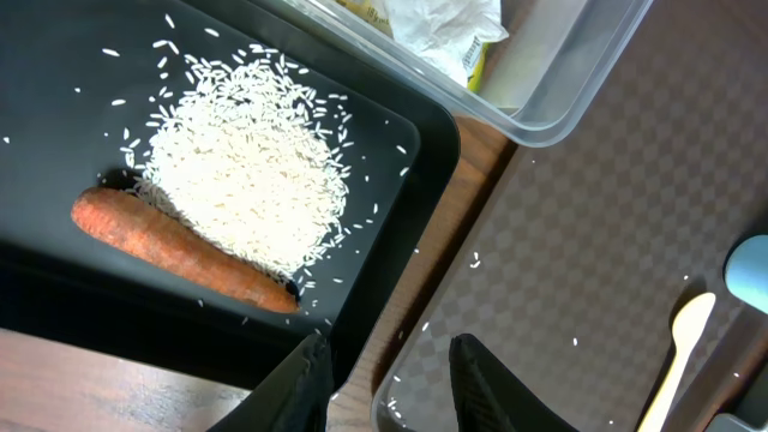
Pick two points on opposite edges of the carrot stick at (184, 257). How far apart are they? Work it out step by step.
True span ≈ 2.4 cm
Edges: (176, 275), (195, 235)
Apparent span = √((195 - 176)² + (275 - 235)²) = 44 px
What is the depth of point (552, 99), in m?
0.168
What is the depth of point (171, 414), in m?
0.256
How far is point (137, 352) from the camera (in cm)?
20.6
